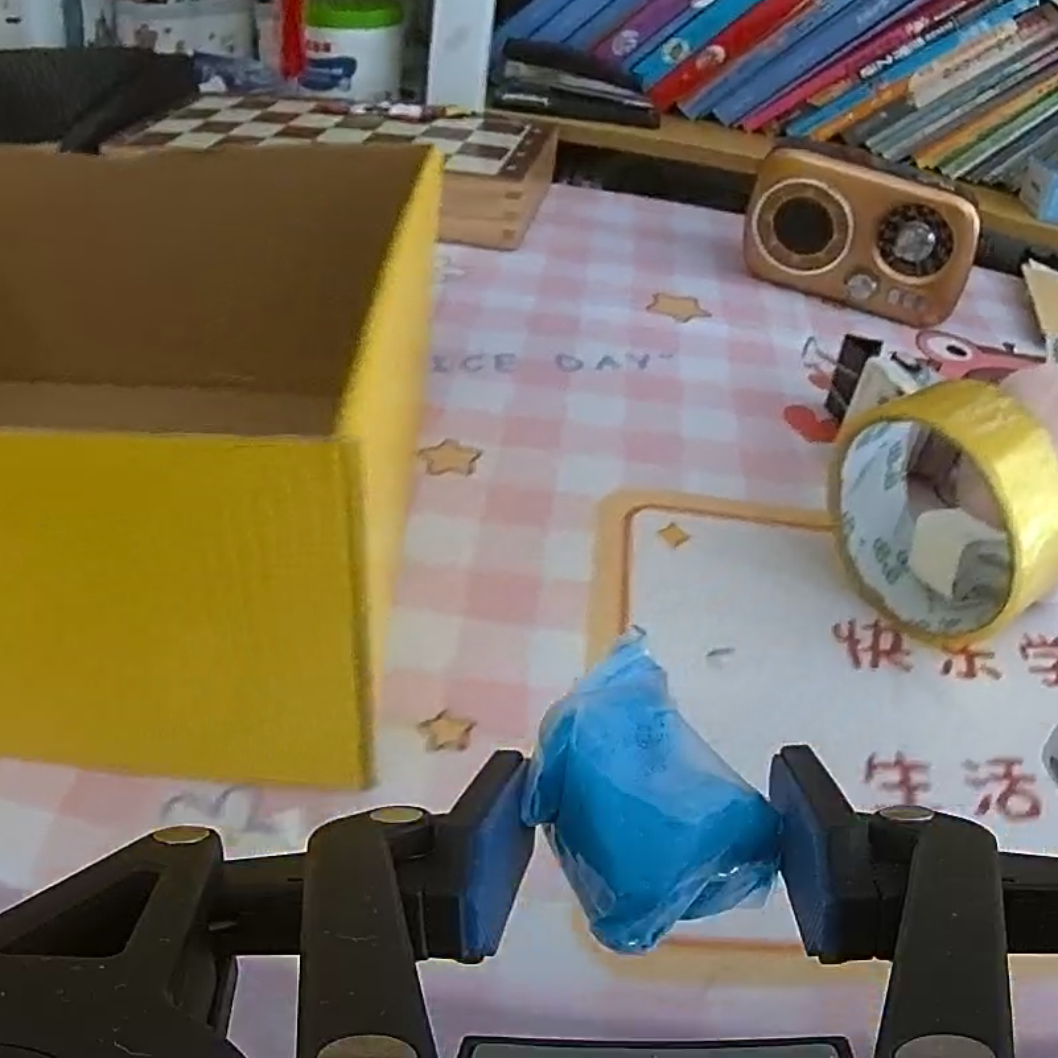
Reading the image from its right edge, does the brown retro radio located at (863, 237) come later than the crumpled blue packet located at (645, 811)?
no
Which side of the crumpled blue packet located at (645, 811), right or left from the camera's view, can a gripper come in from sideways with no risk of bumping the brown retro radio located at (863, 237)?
left
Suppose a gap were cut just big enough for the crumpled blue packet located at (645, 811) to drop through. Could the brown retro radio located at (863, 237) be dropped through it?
no
